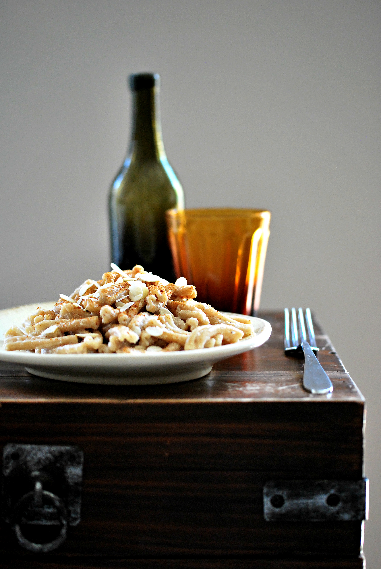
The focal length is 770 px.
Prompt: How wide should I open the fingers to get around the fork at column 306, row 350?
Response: roughly 2.2 centimeters

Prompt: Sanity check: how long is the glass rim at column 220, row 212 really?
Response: roughly 10.0 centimeters

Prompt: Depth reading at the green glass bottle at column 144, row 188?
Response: roughly 77.6 centimeters

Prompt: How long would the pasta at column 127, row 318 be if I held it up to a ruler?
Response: roughly 16.7 centimeters

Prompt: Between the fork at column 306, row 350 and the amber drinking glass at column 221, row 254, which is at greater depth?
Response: the amber drinking glass

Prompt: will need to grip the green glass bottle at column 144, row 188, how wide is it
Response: roughly 7.2 centimeters

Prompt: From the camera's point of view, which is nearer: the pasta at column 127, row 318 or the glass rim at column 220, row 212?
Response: the pasta

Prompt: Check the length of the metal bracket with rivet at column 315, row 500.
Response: roughly 6.6 centimeters

